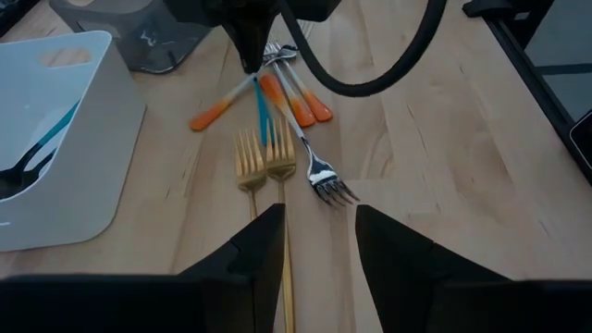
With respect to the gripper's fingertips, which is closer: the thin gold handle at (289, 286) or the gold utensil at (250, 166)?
thin gold handle

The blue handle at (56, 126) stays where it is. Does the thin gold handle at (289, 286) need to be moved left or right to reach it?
left

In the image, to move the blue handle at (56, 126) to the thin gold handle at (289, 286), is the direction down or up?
down

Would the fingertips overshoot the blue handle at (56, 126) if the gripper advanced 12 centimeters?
no

